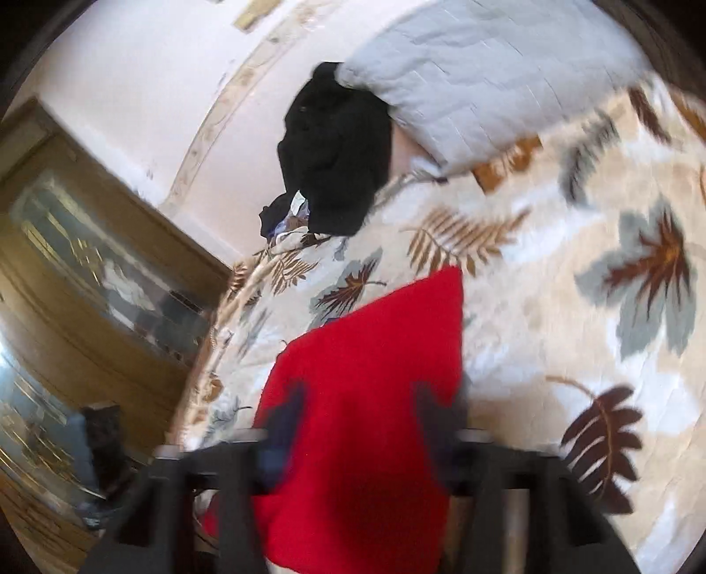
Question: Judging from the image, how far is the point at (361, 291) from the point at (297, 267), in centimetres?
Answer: It comes to 25.0 centimetres.

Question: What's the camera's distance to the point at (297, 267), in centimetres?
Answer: Approximately 57.2 centimetres.

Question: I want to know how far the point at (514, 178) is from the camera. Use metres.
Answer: About 0.275 metres.

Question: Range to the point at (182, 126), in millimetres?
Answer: 750 millimetres, roughly.

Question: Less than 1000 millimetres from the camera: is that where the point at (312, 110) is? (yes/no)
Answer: yes

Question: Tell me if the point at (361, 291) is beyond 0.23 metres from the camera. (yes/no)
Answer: yes

